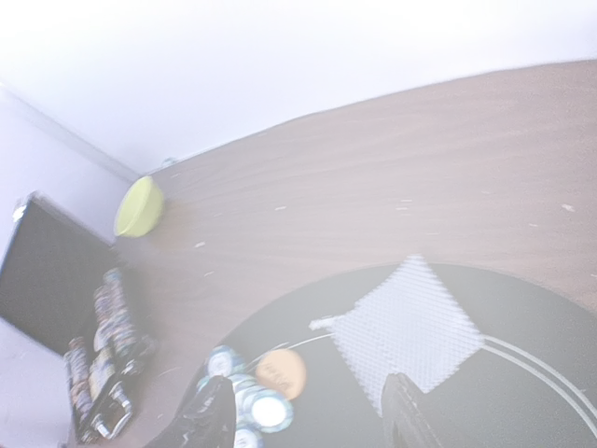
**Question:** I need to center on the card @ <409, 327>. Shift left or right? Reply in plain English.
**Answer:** Right, as far as I can tell.

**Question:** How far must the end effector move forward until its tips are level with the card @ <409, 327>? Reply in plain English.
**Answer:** About 9.6cm along the axis.

